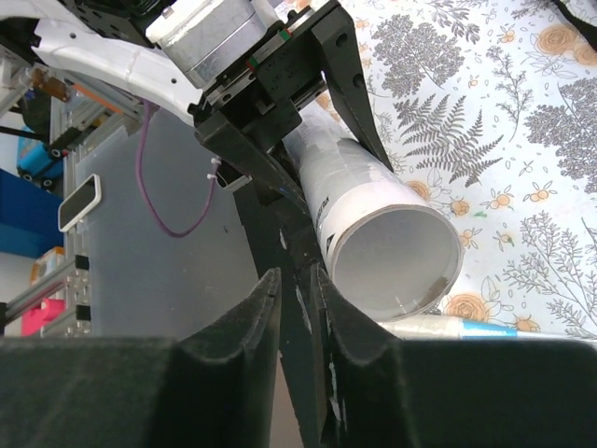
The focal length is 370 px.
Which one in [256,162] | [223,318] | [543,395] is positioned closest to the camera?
[543,395]

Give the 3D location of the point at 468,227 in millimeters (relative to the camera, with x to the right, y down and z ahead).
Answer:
(188, -1, 403)

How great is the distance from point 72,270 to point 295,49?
721 mm

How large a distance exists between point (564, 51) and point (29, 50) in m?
0.608

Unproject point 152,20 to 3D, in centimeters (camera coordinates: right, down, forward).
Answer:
(-10.6, -15.0, 26.3)

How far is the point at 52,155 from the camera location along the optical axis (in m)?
2.297

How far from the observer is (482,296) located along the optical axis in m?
0.378

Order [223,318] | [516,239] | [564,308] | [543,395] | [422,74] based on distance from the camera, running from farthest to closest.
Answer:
1. [422,74]
2. [516,239]
3. [564,308]
4. [223,318]
5. [543,395]

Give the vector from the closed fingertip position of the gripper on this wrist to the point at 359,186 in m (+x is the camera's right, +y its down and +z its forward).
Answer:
(0.032, -0.040, 0.037)

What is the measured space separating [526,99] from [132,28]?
405 mm

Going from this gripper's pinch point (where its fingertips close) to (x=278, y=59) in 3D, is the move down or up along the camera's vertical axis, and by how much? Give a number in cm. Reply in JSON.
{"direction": "up", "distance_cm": 11.6}

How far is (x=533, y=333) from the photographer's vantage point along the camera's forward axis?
1.128 feet

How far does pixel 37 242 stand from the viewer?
6.732 ft

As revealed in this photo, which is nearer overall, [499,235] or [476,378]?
[476,378]

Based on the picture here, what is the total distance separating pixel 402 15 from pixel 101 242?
68.6cm

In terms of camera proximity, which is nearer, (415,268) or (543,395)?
(543,395)

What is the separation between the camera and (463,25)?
0.473 metres

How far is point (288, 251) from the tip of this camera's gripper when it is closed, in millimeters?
362

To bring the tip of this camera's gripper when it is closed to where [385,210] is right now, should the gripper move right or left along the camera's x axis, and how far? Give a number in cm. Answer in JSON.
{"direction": "right", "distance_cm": 4.0}

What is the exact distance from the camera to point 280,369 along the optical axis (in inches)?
18.41

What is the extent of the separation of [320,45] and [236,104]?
0.068 metres

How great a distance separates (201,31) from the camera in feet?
0.495

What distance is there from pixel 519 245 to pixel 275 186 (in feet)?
0.898

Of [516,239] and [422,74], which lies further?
[422,74]

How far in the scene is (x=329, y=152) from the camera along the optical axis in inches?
9.74

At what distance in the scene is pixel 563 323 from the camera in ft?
1.111

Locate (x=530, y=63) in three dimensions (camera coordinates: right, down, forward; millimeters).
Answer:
(267, -190, 418)
